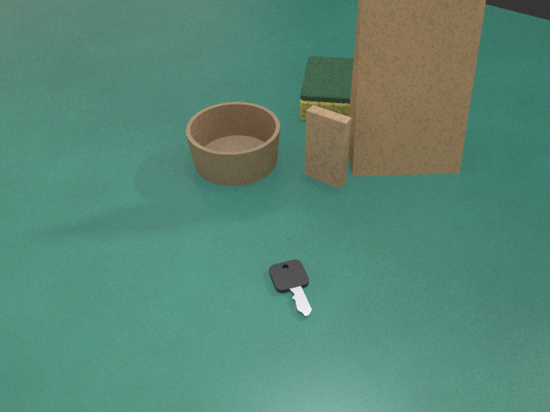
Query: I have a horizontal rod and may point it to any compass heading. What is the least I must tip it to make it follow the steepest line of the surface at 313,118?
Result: 90 degrees
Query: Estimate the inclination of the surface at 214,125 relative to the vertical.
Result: 5 degrees
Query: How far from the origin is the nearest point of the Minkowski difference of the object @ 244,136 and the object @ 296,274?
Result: 8.3 cm
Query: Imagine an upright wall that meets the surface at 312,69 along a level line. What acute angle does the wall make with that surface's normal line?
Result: 0 degrees
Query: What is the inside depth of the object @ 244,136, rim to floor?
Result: 2.8 cm
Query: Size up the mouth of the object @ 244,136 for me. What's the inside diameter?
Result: 6.3 cm
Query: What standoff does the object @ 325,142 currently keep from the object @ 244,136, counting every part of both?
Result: 2.2 cm
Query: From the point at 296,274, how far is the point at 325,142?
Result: 9.9 cm
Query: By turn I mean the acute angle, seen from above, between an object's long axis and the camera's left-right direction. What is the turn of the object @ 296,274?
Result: 72 degrees
